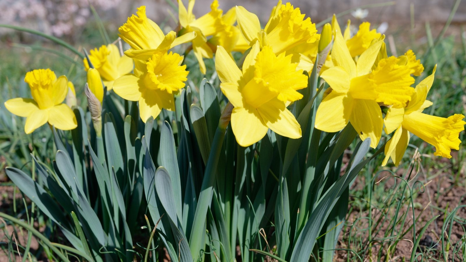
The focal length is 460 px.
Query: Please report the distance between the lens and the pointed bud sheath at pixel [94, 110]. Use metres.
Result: 0.466 m
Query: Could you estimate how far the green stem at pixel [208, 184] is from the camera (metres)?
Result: 0.414 m
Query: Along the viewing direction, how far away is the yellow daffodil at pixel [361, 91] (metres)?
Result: 0.379 m
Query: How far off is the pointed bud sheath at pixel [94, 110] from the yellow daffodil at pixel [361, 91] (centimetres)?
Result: 26.1 cm
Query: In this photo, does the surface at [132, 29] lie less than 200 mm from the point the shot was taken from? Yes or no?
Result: No
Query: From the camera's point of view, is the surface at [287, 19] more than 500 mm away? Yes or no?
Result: No
